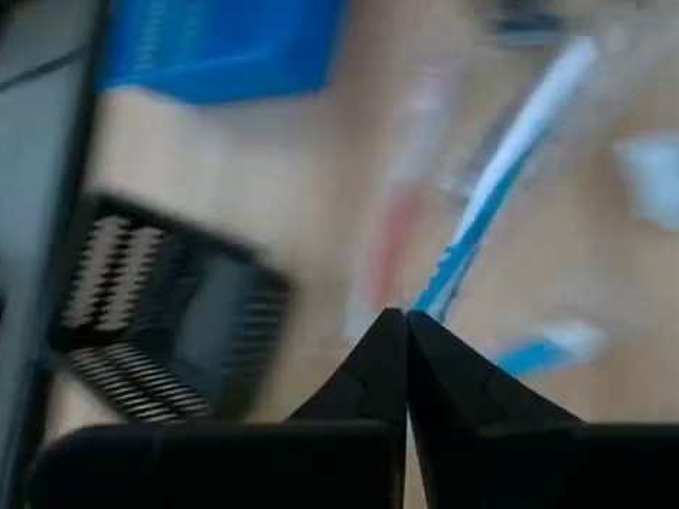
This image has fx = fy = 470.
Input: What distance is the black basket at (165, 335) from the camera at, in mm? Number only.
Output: 313
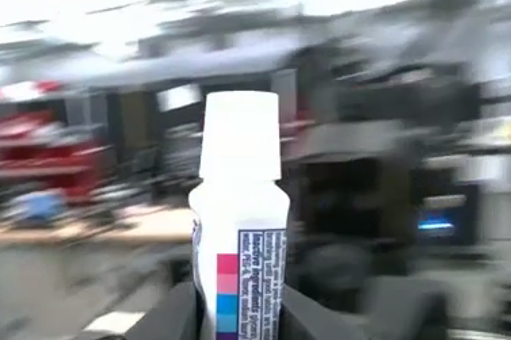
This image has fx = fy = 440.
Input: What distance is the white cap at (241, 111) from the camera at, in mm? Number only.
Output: 86
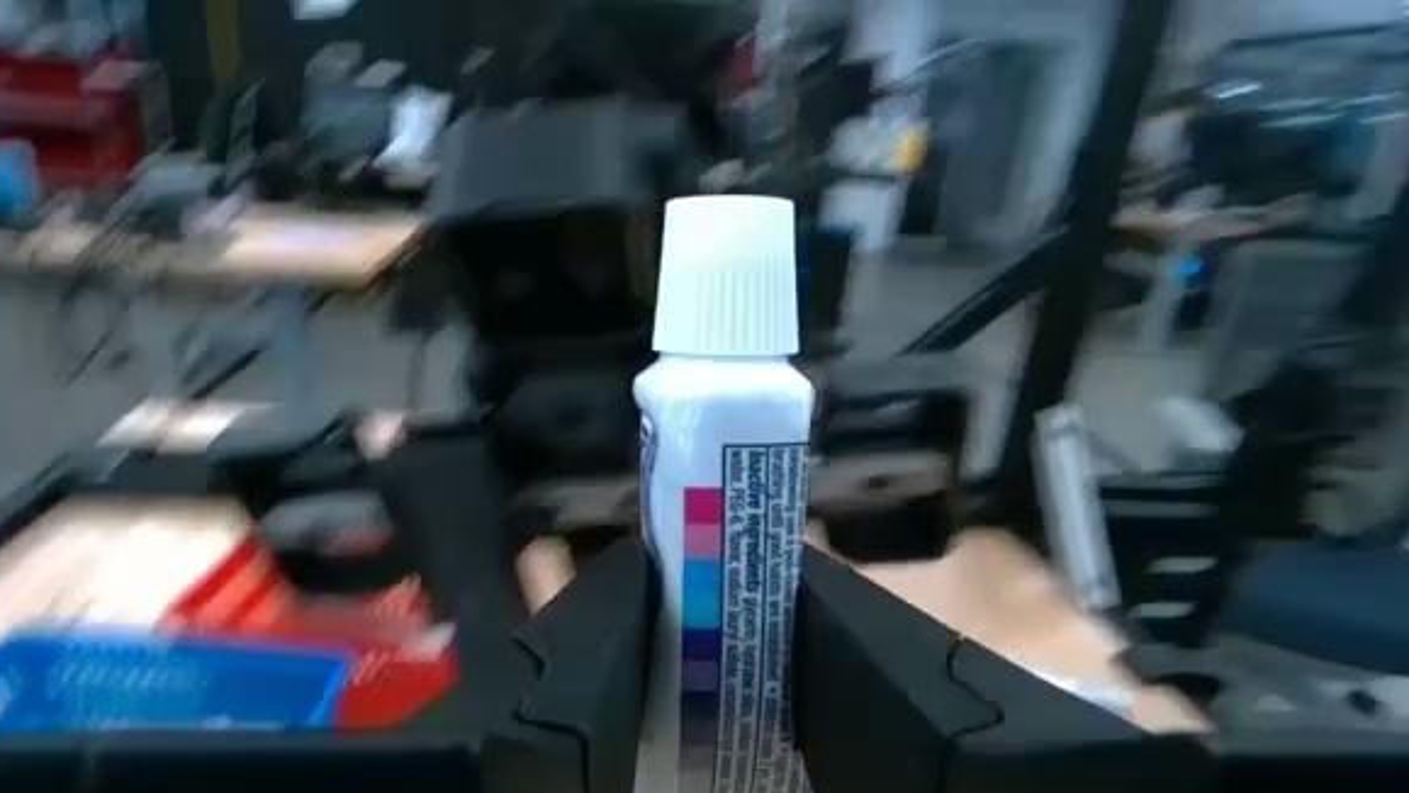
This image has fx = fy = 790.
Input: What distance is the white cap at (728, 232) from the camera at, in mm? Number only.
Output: 86
